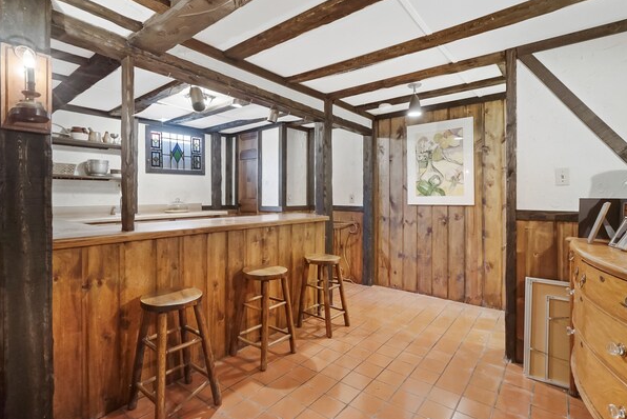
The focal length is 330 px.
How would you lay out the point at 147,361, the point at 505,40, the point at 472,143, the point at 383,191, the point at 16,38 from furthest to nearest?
the point at 383,191, the point at 472,143, the point at 505,40, the point at 147,361, the point at 16,38

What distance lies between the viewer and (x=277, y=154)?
536 cm

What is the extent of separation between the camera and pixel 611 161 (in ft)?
7.16

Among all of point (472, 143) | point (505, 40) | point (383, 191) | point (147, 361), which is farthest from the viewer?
point (383, 191)

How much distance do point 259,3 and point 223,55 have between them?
2.75ft

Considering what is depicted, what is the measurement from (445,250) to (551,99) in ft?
7.10

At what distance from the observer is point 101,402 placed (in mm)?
1887

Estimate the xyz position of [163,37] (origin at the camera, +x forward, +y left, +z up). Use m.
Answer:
(2.01, 0.93, 1.06)

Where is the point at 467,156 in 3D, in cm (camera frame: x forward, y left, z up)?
(389, -181, 63)

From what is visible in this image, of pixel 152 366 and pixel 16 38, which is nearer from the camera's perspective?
pixel 16 38

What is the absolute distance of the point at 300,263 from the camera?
3.30m

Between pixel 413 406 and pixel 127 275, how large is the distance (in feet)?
6.21

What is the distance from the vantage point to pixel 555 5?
199 centimetres

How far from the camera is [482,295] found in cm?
388

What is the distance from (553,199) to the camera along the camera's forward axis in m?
2.41

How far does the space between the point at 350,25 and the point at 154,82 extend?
220 cm

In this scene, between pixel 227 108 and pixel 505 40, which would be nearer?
pixel 505 40

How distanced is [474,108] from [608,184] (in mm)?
1939

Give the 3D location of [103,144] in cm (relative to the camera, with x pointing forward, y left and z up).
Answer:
(399, 258, 79)

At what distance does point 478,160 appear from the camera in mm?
3834

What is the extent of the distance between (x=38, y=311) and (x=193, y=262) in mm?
898

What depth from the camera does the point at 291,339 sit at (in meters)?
2.65

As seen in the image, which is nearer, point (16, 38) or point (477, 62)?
point (16, 38)
